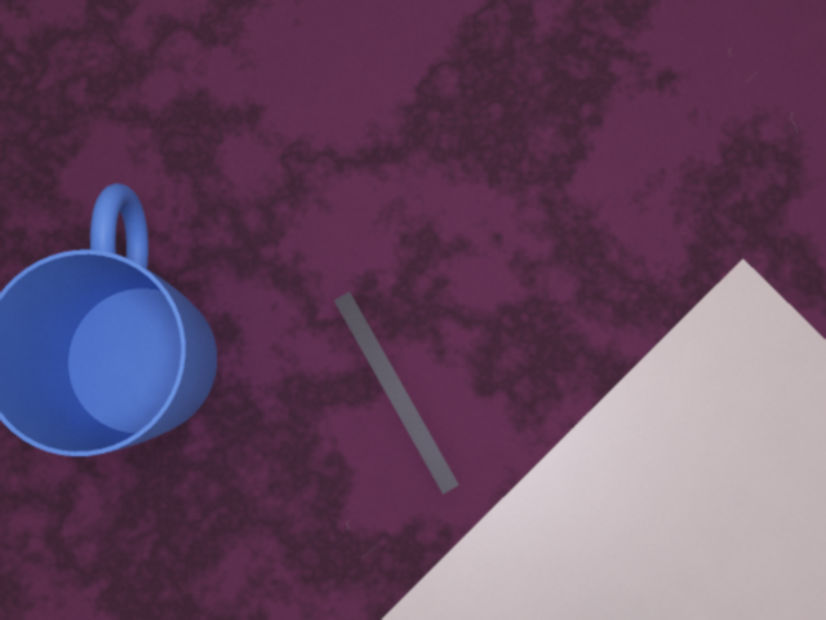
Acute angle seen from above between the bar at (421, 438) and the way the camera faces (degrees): 31
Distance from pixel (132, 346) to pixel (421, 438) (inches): 5.7
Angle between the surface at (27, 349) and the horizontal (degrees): 87
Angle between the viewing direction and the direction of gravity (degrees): 6
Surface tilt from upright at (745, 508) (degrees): 90
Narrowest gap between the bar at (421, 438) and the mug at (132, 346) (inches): 2.4
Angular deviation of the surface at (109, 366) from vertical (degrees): 90
